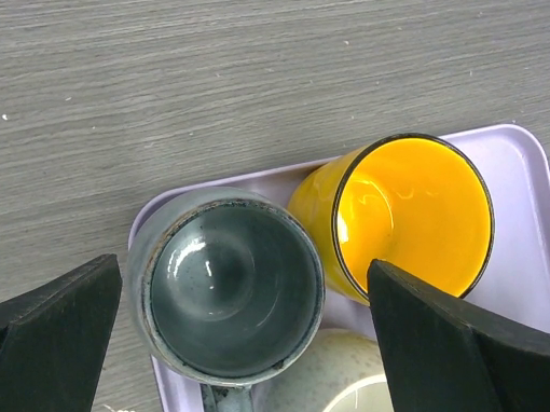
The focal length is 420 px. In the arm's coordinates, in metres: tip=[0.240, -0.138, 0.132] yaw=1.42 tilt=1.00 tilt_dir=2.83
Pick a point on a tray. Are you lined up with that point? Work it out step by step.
Tray: at (539, 216)
Where the gripper would land if lowered vertically: (202, 261)
Gap right in the image ~ 0.259 m
Gap up in the image ~ 0.035 m
Image right, in the arm's axes = (cos(yaw), sin(yaw)) = (cos(1.42), sin(1.42)) = (0.150, 0.989)
Image up, in the arm's axes = (-sin(yaw), cos(yaw)) = (-0.989, 0.150)
Move = gap right * image right + gap up * image up = 0.259 * (0.150, 0.989) + 0.035 * (-0.989, 0.150) = (0.004, 0.261) m
Goal = tip + move = (0.240, -0.138) + (0.004, 0.261) = (0.244, 0.123) m
Distance to move = sqrt(0.004**2 + 0.261**2) = 0.261 m
Lined up (within 0.02 m)? 0.261 >= 0.02, so no
